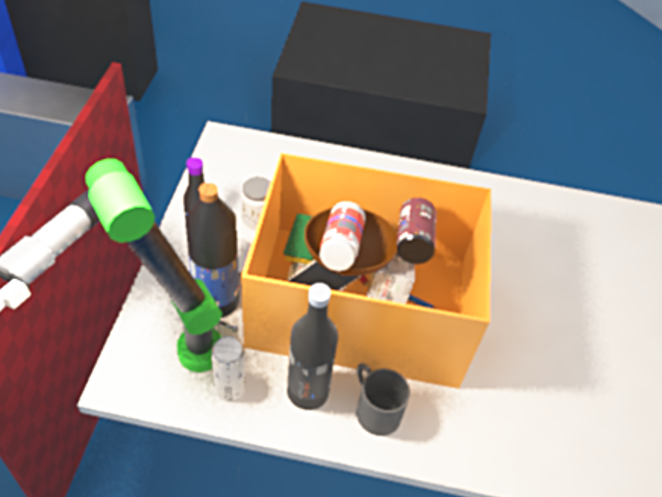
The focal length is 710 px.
Tell me the distance from the camera to the surface at (362, 62). I need it in feet.
8.6
What's the depth of the surface at (385, 421) in this frame, in feet?
3.9
Which one is more in the foreground, the jar located at (253, 200) or the can located at (229, 368)?
can
Work out how far the bottle located at (214, 247) is from the camera's viewpoint. I need it in feet.
3.9
The surface at (374, 364) — depth, in feet?
4.2
